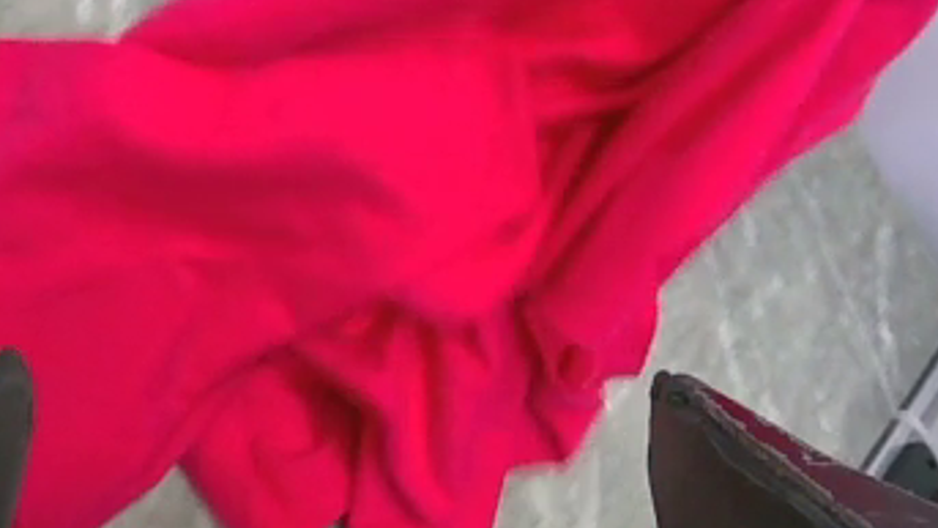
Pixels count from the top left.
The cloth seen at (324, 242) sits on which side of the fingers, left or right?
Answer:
The answer is left.
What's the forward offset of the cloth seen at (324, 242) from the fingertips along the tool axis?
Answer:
About 131 mm along the axis.
